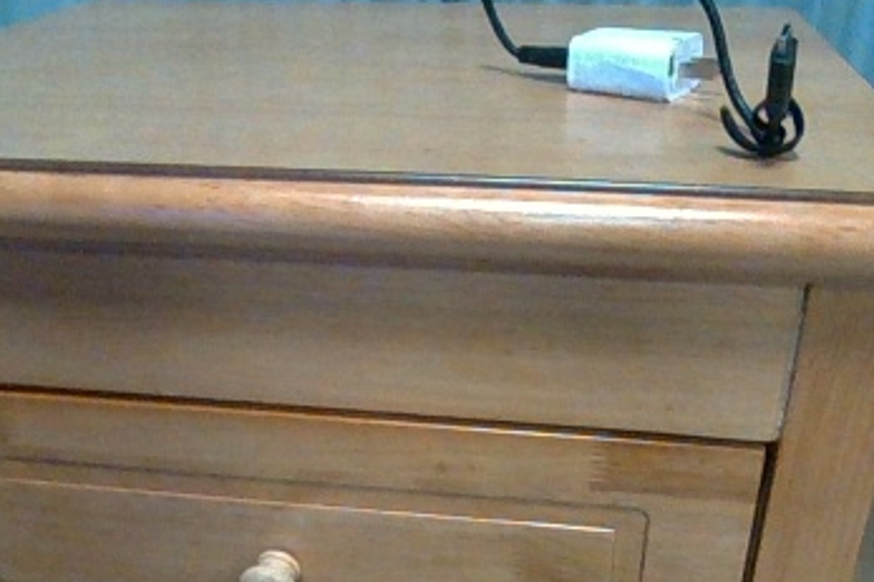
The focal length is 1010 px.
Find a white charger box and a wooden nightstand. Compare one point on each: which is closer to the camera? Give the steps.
White charger box: at (635, 59), depth ≈ 40.3 cm
Wooden nightstand: at (824, 462), depth ≈ 34.9 cm
Comparison: 34.9 < 40.3
Closer to the camera: wooden nightstand
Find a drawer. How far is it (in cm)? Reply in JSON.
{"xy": [298, 553], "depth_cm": 41.2}
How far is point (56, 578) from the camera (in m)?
0.442
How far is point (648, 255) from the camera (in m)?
0.311
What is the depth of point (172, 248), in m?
0.346
